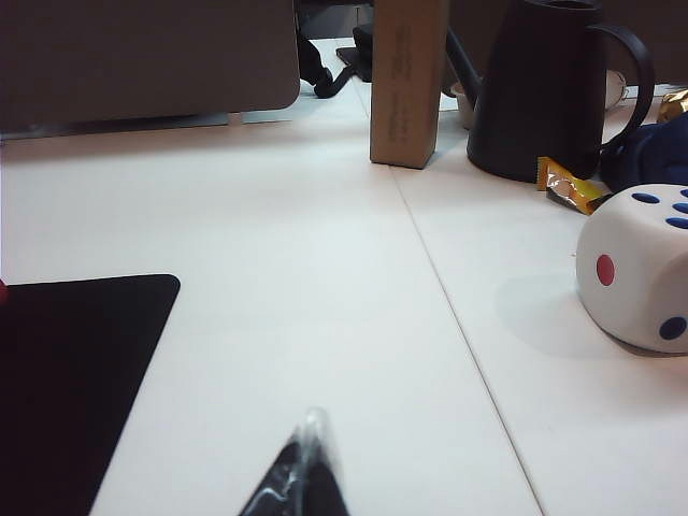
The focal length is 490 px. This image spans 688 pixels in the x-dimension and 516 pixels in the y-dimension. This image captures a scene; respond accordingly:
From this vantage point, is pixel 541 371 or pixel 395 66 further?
pixel 395 66

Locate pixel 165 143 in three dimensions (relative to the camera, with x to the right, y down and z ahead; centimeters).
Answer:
(-25.5, -15.6, 67.6)

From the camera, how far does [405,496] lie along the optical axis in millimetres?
233

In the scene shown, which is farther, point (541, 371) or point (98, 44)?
point (98, 44)

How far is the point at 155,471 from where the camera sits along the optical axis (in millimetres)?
249

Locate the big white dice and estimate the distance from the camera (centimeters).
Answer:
[639, 264], 28.0 centimeters

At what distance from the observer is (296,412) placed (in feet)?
0.910

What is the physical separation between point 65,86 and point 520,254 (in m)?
0.639

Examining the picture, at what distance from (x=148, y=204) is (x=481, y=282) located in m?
0.348

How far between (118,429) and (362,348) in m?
0.148

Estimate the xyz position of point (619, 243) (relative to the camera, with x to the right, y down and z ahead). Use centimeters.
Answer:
(16.2, -0.8, 29.5)

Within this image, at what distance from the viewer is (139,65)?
0.668 m

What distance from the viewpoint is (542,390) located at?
0.285m

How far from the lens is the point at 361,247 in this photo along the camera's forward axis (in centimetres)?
42.6

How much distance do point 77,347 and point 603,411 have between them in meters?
0.326

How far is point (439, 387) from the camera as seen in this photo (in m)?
0.289

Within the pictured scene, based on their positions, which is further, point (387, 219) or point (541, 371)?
point (387, 219)

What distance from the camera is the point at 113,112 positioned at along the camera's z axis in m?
0.700
